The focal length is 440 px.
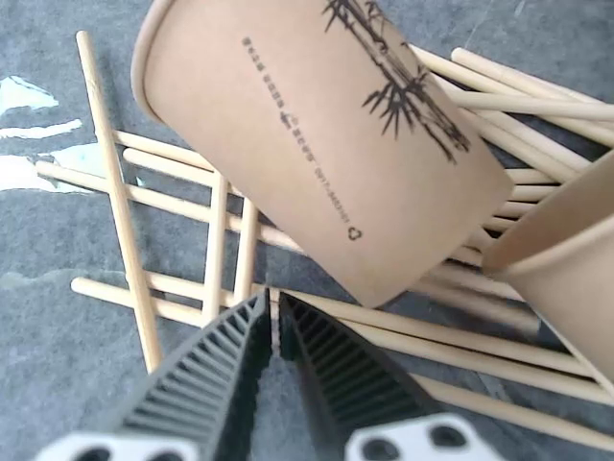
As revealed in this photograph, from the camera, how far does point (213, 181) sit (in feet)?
0.467

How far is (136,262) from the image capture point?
0.141 meters

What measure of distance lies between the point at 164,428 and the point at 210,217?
0.074 metres

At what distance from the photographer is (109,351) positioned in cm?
14.4

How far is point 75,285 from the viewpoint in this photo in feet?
0.475

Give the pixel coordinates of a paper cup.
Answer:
[316, 144]

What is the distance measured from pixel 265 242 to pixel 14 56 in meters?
0.110

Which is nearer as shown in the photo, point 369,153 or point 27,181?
point 369,153

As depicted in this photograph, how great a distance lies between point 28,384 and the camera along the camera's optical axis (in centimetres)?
14.4

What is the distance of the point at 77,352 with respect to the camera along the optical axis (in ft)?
0.473

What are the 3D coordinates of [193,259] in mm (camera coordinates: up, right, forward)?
(-11, -34, 142)

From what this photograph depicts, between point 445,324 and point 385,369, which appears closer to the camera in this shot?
point 385,369

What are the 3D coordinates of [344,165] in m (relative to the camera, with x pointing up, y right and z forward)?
(0.011, 0.009, 0.084)

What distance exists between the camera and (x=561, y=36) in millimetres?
141

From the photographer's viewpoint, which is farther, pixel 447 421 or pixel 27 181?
pixel 27 181

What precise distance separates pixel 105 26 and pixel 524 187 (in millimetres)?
151

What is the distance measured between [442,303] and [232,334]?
68 mm

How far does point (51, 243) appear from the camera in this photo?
14.7cm
